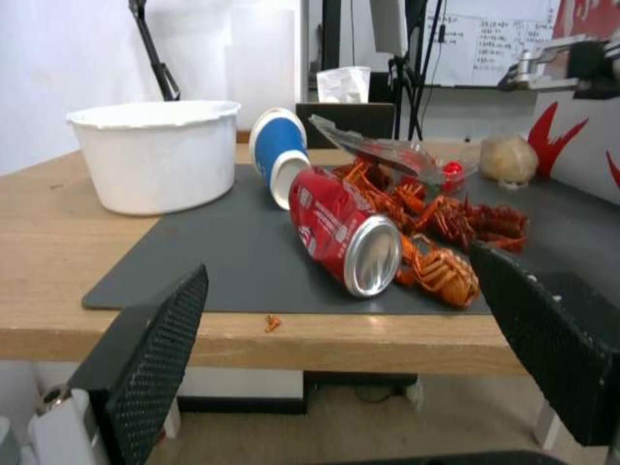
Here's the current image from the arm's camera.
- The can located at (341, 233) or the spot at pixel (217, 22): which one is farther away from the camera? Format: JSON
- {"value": "spot at pixel (217, 22)"}
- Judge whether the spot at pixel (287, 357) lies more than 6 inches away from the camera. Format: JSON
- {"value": true}
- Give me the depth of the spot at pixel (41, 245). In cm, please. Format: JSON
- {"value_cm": 34.4}
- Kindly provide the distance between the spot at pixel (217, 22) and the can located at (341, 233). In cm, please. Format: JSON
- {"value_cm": 69.4}
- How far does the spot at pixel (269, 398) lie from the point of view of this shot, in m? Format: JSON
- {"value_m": 1.164}
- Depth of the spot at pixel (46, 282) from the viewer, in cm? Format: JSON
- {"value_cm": 28.7}
